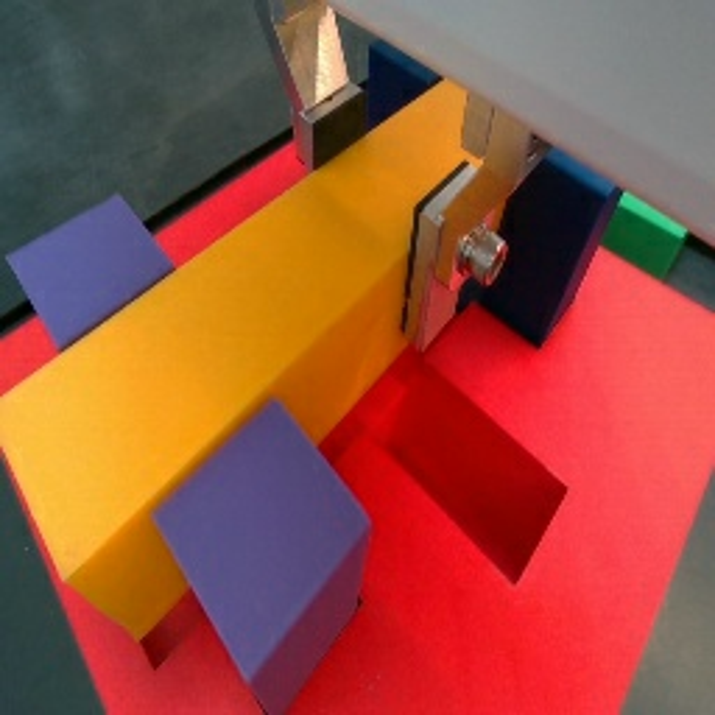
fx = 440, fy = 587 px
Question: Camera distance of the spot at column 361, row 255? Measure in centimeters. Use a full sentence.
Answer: The distance between the camera and the spot at column 361, row 255 comes out to 11.6 cm.

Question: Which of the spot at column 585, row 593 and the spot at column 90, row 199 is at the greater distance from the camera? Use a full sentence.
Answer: Measured from the camera, the farther of the spot at column 585, row 593 and the spot at column 90, row 199 is the spot at column 90, row 199.

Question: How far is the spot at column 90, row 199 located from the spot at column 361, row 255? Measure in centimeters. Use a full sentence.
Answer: The vector from the spot at column 90, row 199 to the spot at column 361, row 255 has a length of 25.1 cm.

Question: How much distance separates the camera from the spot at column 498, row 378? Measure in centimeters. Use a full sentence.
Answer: In camera coordinates, the spot at column 498, row 378 has a depth of 16.8 cm.

